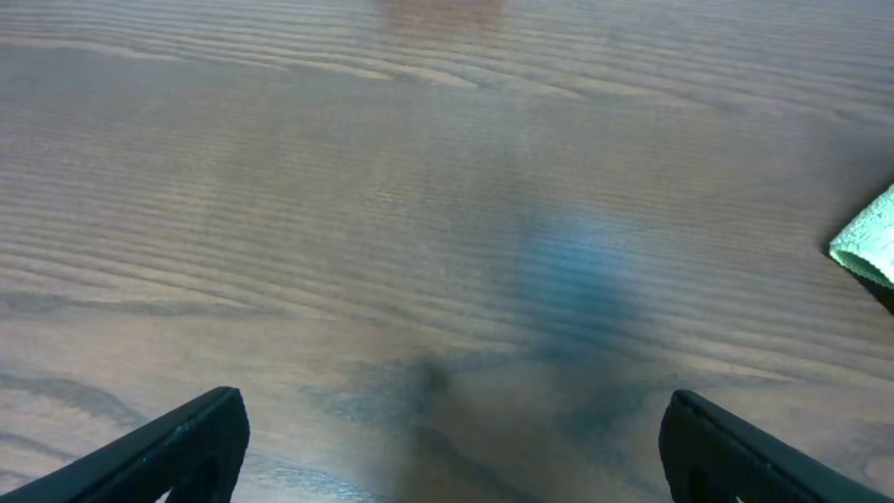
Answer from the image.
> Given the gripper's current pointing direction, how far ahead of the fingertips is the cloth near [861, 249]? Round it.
0.13 meters
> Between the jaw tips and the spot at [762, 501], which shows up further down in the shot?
the spot at [762, 501]
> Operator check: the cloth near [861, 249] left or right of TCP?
right
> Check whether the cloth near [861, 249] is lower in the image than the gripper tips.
no
